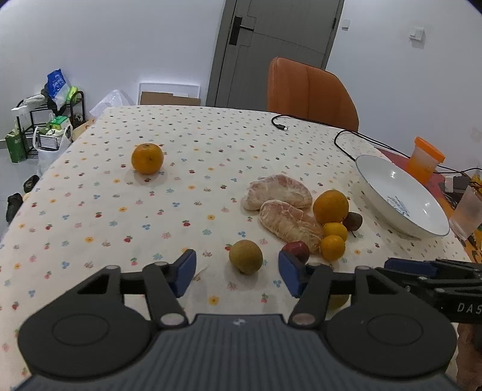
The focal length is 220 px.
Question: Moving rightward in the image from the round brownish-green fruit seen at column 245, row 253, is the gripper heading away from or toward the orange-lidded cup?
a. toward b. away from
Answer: a.

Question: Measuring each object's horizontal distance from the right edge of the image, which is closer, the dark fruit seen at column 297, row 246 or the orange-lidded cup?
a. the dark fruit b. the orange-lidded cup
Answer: b.

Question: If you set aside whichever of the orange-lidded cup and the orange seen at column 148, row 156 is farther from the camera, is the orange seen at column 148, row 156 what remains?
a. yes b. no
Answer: a.

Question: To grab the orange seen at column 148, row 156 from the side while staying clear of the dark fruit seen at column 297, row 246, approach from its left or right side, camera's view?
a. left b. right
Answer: a.

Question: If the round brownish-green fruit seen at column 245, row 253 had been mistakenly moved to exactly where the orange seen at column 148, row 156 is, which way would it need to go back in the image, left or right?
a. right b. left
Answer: a.

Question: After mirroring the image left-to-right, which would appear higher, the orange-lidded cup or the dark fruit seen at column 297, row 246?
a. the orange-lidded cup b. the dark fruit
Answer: a.

